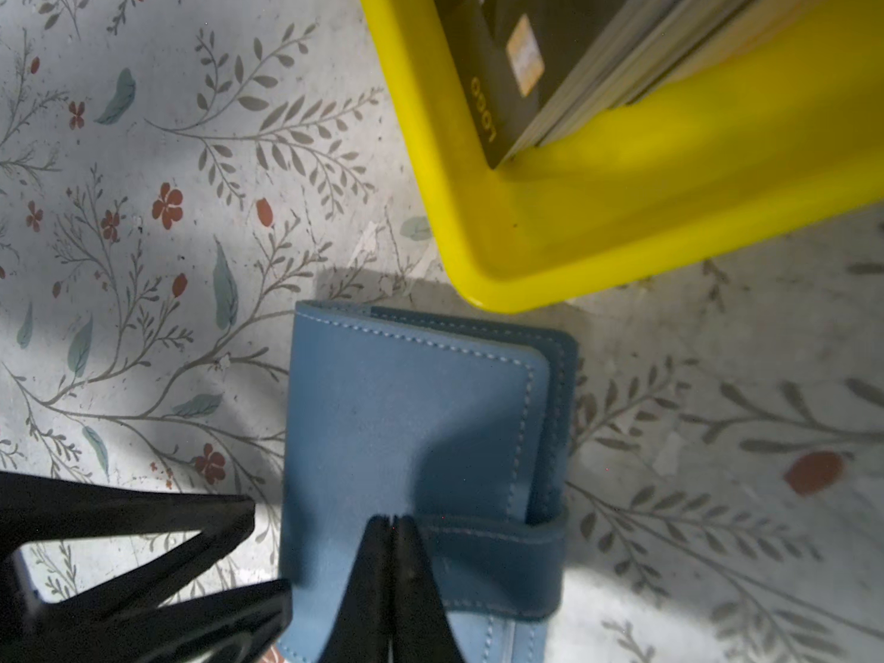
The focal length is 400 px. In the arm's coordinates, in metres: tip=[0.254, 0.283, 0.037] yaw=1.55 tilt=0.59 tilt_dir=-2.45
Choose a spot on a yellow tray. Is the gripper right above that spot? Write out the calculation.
Yellow tray: pixel (844, 115)
Spot straight below the gripper: (435, 490)
Error right in the image ≈ 0.085 m
Error up in the image ≈ 0.088 m
Image right, in the arm's axes = (cos(yaw), sin(yaw)) = (cos(1.55), sin(1.55)) = (0.021, 1.000)
Image up, in the arm's axes = (-sin(yaw), cos(yaw)) = (-1.000, 0.021)
Move = error right × image right + error up × image up = 0.085 × (0.021, 1.000) + 0.088 × (-1.000, 0.021) = (-0.086, 0.087) m
Target = tip + move = (0.254, 0.283) + (-0.086, 0.087) = (0.168, 0.370) m
Distance to move = √((-0.086)² + 0.087²) = 0.122 m
Lined up (within 0.02 m)? 0.122 ≥ 0.02, so no
